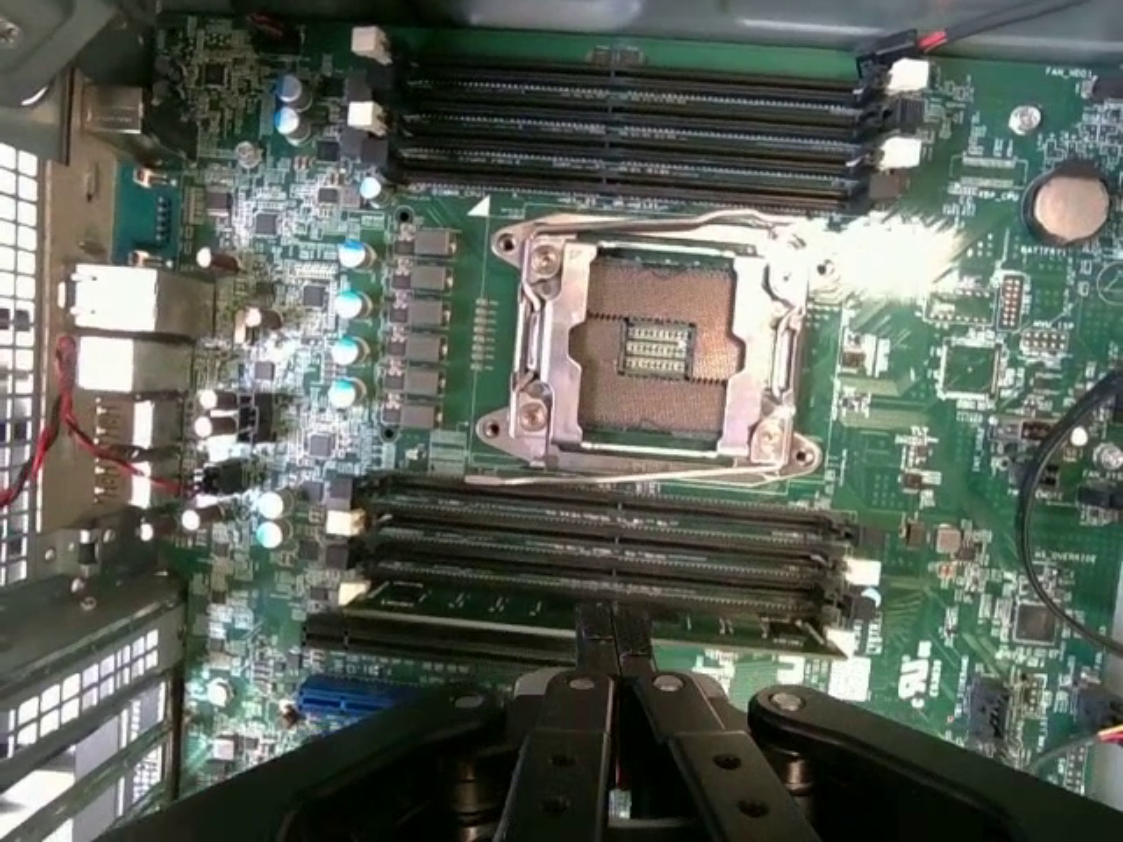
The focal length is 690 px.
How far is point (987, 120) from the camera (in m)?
0.20
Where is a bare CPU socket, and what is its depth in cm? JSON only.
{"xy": [639, 351], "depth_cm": 20.6}
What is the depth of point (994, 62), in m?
0.20
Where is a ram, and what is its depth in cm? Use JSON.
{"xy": [736, 627], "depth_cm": 19.9}
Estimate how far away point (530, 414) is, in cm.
20.4
